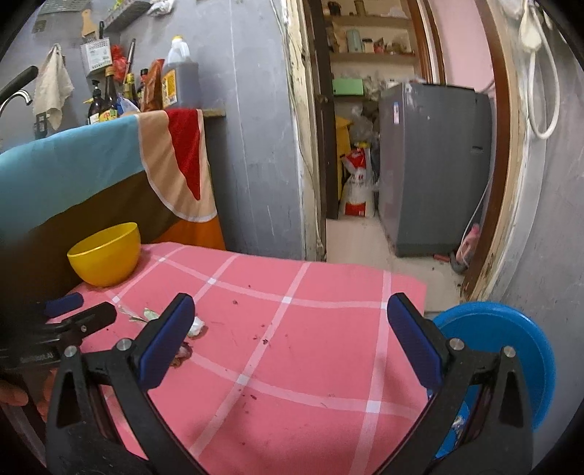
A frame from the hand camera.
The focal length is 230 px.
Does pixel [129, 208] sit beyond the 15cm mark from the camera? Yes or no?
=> Yes
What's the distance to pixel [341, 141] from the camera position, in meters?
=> 1.39m.
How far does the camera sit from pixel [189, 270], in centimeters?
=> Roughly 29cm.
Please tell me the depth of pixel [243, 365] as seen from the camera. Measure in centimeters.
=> I'd say 17cm.
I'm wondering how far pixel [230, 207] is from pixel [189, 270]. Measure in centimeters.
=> I get 46cm.
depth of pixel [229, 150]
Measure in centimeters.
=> I'd say 64cm.
